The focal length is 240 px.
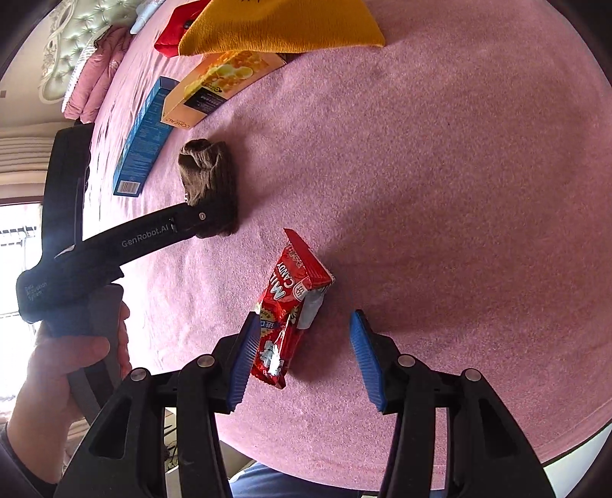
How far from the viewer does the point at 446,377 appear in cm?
7.1

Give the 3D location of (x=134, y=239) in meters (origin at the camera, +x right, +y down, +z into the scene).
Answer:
(-0.095, -0.010, 0.105)

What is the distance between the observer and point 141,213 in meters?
0.289

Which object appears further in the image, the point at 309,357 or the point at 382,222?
the point at 309,357

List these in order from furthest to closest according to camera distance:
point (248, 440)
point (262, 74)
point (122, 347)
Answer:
1. point (248, 440)
2. point (262, 74)
3. point (122, 347)

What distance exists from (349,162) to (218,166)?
0.106 m

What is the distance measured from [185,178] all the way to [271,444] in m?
0.269

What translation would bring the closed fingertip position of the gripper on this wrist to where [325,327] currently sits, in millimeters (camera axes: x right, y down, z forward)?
(12, 7, 12)

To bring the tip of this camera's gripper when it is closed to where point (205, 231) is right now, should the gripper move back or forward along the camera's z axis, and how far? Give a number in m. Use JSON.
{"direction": "forward", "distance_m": 0.030}

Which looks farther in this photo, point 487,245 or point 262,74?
point 262,74

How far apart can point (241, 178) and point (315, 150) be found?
0.215 ft

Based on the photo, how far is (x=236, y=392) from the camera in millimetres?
73

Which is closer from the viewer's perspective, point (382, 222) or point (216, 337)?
point (382, 222)

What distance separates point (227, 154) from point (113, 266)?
126mm

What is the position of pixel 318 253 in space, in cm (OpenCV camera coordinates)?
(0.8, -0.2, 14.0)

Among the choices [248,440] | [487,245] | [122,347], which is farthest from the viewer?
[248,440]

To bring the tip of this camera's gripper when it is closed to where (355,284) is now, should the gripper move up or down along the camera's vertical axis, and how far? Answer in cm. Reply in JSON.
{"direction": "up", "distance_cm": 2.2}

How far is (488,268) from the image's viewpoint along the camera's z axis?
0.089 m

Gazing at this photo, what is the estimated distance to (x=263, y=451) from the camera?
185 millimetres

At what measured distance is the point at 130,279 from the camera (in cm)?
34.2

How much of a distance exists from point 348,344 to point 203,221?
12.5 cm

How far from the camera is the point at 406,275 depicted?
0.113 metres

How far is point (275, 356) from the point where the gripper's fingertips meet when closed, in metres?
0.033

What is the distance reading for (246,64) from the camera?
0.134m

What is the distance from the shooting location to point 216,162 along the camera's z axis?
0.170m

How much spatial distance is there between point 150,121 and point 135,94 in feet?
1.089

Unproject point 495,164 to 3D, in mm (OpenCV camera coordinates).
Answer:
(97, -47, 83)
